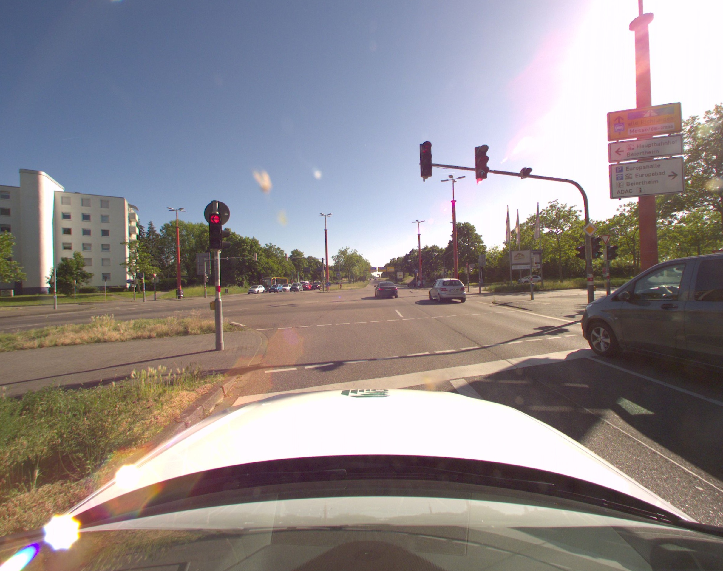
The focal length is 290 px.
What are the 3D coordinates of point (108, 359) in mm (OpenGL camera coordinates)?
(-5509, -1586, -6324)

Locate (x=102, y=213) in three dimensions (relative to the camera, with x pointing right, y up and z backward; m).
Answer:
(-49.63, 13.52, -54.96)

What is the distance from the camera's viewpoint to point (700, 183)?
2178 centimetres

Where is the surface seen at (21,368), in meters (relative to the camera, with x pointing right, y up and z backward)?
(-6.94, -1.66, -5.93)

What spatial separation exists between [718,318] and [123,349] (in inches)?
442

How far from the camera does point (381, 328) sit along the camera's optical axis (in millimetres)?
9546

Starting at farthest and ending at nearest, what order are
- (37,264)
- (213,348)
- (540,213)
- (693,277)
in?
(37,264) > (540,213) > (213,348) > (693,277)

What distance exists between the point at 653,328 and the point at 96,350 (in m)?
11.7

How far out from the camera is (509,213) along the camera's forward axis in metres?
34.5

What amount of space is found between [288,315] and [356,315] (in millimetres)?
3262

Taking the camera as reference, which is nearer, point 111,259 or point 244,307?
point 244,307

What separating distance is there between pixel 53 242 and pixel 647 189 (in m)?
76.5

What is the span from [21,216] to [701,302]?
74.7 metres

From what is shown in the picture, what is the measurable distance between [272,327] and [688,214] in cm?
3910

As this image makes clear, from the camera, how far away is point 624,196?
9.59m

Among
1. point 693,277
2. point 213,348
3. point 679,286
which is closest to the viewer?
point 693,277

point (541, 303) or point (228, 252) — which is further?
point (228, 252)

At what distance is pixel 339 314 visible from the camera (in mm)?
13519

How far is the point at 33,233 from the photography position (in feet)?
156

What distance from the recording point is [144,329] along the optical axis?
940cm

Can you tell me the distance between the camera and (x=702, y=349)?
401 centimetres

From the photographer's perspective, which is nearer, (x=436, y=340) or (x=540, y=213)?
(x=436, y=340)

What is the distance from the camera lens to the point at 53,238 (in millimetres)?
51150
